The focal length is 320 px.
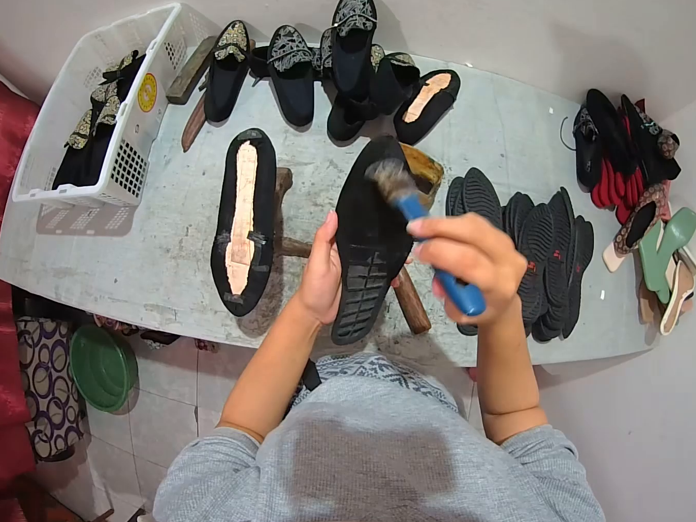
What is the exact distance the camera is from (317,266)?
0.292 m

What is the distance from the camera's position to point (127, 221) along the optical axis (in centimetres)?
53.8

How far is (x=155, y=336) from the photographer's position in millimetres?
1130

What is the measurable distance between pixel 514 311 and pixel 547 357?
0.415m

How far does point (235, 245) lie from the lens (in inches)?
14.93

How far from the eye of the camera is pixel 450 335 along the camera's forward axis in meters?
0.537

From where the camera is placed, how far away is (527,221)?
51.9cm

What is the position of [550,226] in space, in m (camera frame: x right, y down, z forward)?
(0.390, -0.066, 0.522)

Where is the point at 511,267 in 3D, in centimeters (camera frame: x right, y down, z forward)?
(10.9, 0.5, 19.3)

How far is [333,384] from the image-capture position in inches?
13.40

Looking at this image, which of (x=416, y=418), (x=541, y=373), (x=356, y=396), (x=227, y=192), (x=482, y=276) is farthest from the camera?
(x=541, y=373)

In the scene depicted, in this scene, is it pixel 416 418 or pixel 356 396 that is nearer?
pixel 416 418

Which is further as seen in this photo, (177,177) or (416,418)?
(177,177)

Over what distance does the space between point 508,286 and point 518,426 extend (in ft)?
0.739

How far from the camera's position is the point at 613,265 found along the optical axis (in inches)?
22.34

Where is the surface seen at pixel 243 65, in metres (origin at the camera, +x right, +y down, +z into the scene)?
(-0.233, -0.415, 0.563)

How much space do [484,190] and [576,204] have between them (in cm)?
27.5

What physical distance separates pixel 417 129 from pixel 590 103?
518mm

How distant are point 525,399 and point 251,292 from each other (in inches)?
13.87

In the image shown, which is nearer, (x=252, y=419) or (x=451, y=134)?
(x=252, y=419)

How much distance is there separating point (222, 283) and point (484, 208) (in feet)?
1.441

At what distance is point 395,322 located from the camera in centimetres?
53.6

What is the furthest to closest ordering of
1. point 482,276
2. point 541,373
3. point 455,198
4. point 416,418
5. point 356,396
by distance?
point 541,373
point 455,198
point 356,396
point 416,418
point 482,276
